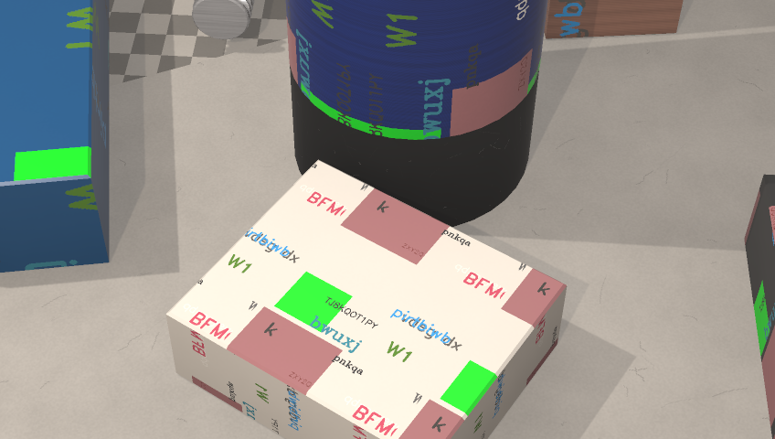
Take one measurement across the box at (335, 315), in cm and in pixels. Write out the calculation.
True span ≈ 8.9 cm
Edges: (221, 258), (512, 404)
Span in pixels = √((512 − 221)² + (404 − 258)²) = 326 px
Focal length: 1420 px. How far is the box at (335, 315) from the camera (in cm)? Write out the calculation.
Depth = focal length × true span ÷ span in pixels = 1420 × 8.9 ÷ 326 = 38.8 cm
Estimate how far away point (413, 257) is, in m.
0.389
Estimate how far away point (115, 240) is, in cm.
43.0
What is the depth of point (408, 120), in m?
0.397
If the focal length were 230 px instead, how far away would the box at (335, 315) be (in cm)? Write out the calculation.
Depth = focal length × true span ÷ span in pixels = 230 × 8.9 ÷ 326 = 6.3 cm
